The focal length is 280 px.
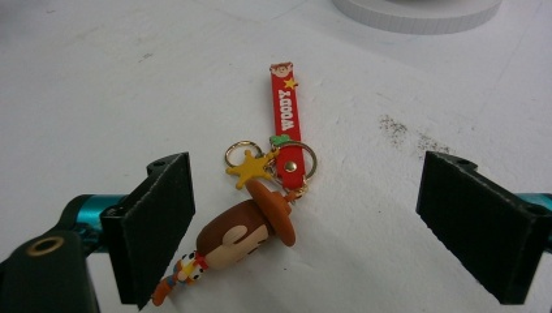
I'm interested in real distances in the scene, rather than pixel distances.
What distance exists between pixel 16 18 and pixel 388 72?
1.369ft

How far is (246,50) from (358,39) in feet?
0.34

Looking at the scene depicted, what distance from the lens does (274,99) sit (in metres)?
0.20

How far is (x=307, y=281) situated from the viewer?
0.433ft

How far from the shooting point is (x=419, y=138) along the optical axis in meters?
0.18

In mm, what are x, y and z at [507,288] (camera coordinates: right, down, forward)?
(55, 31, 66)

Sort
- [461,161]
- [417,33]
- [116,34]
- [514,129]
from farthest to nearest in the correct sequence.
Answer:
[116,34]
[417,33]
[514,129]
[461,161]

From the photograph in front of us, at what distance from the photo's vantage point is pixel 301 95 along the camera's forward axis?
8.38 inches

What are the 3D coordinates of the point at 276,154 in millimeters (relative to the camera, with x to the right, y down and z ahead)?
(1, -2, 167)

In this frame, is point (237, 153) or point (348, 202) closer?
point (348, 202)

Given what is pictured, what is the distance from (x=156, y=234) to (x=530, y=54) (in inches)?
11.88

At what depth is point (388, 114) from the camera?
0.20 metres

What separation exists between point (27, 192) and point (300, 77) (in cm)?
20.0

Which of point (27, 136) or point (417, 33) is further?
point (417, 33)

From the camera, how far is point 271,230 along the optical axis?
0.420 ft

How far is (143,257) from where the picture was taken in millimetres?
69

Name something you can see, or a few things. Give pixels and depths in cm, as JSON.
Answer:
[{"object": "red strap", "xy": [284, 111], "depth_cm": 19.1}, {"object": "brown hat", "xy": [274, 213], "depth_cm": 12.3}]

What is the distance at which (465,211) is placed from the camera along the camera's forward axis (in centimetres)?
7.9
